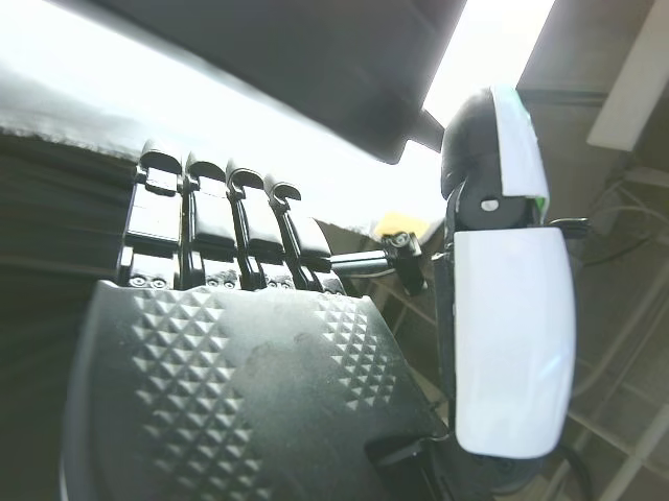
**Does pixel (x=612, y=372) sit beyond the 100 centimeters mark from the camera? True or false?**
True.

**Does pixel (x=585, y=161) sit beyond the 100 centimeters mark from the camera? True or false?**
True.

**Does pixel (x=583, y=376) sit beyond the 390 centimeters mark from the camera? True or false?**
False.

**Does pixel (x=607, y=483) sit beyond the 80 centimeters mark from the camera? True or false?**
True.

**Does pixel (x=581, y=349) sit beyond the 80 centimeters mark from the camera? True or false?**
True.

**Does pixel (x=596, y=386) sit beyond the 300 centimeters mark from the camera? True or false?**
False.

